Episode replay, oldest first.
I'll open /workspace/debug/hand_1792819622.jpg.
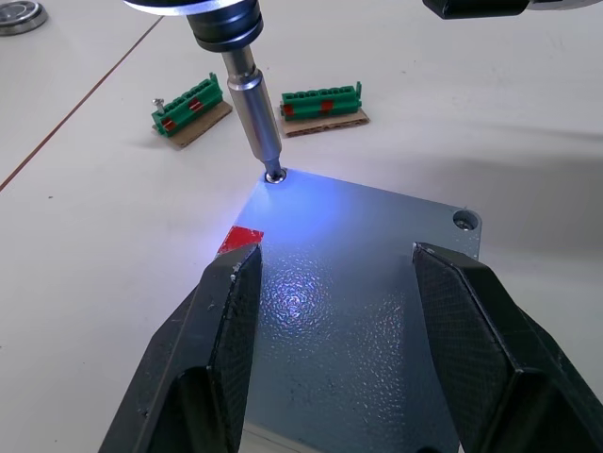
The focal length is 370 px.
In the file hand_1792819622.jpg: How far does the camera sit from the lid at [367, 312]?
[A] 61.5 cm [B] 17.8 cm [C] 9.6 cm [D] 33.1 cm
[C] 9.6 cm
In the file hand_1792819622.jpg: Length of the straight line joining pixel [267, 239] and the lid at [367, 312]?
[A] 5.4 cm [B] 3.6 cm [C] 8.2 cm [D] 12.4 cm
[B] 3.6 cm
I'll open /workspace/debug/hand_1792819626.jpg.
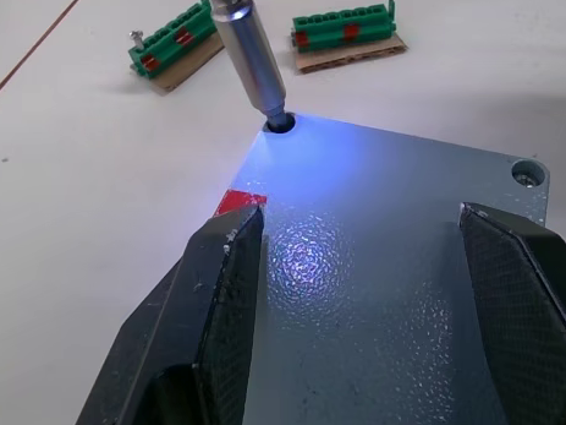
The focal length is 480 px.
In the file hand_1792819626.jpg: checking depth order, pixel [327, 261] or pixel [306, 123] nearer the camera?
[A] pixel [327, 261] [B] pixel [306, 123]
[A] pixel [327, 261]
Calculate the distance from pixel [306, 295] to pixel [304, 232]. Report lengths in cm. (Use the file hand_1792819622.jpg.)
2.0 cm.
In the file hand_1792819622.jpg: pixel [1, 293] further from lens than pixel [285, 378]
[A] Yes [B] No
[A] Yes
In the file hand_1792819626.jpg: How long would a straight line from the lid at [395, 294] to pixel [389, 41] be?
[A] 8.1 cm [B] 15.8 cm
[B] 15.8 cm
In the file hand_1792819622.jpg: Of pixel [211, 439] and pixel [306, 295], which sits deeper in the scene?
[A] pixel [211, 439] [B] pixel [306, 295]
[B] pixel [306, 295]
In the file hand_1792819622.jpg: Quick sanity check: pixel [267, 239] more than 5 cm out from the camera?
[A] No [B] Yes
[B] Yes
